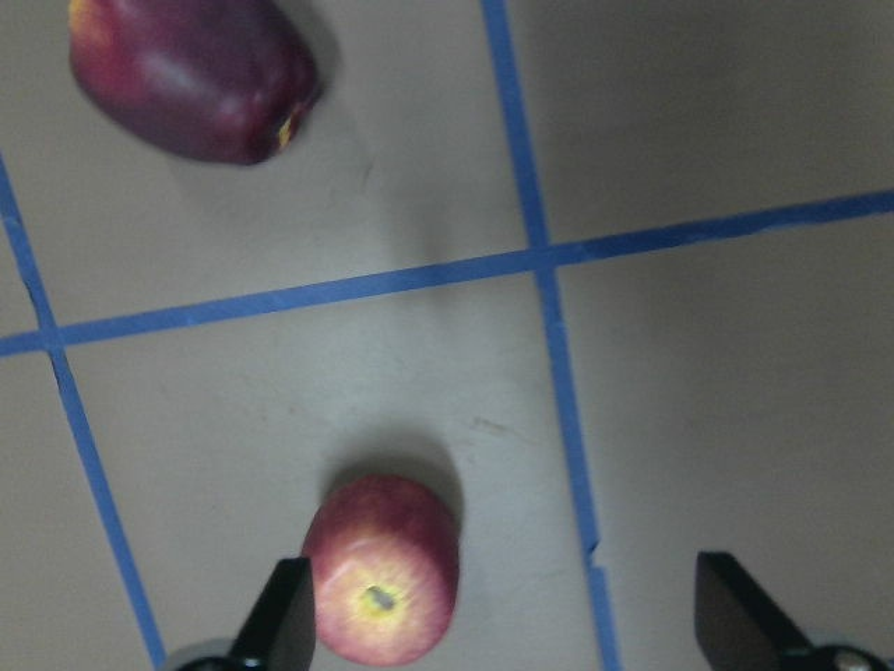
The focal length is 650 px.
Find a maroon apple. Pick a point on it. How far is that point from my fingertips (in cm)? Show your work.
Where the fingertips would meet: pixel (501, 570), depth: about 16.0 cm
Maroon apple: pixel (196, 78), depth: about 22.7 cm
Forward = object depth - fingertip depth = 22.7 - 16.0 = 6.7 cm
Right of the fingertips: about -10.2 cm
Down from the fingertips: about -14.8 cm
Total distance = sqrt(forward^2 + right^2 + down^2) = sqrt(6.7^2 + (-10.2)^2 + (-14.8)^2) = 19.2 cm
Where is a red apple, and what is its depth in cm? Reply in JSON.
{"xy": [382, 586], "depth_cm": 26.8}
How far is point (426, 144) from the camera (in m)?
0.280
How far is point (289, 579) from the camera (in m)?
0.135
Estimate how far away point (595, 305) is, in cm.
29.3
